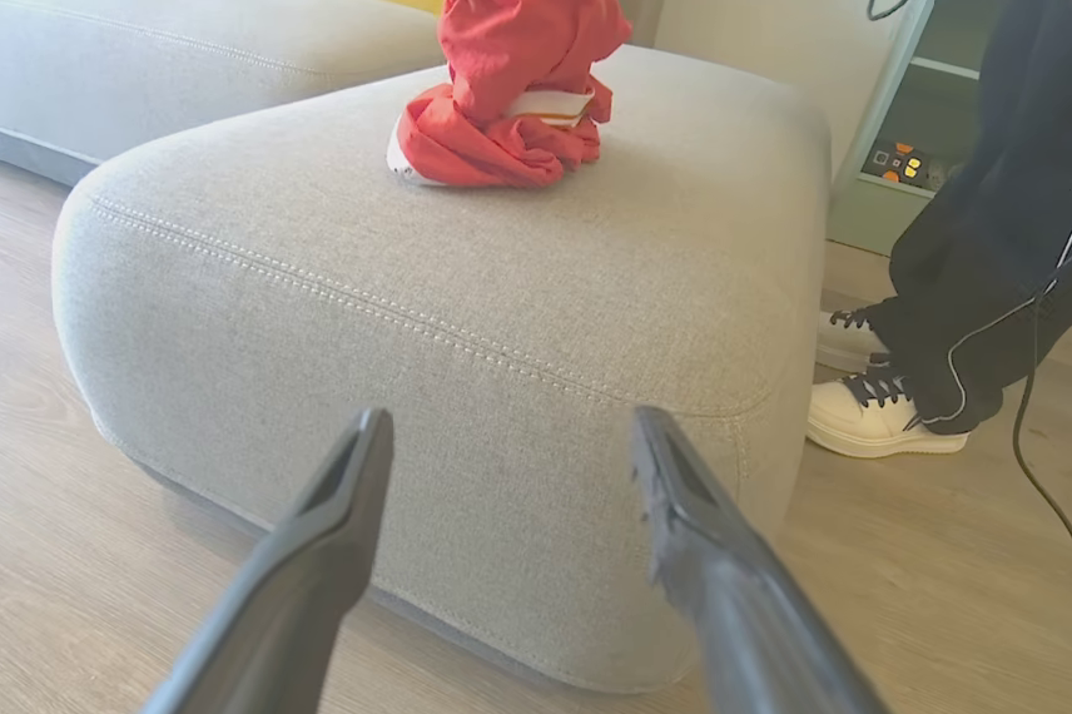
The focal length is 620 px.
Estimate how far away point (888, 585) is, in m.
0.70
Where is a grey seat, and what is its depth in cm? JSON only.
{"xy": [435, 294], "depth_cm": 36.0}
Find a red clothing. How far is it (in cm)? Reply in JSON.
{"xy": [502, 108], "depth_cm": 41.6}
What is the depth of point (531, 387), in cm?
33.6
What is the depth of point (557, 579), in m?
0.37
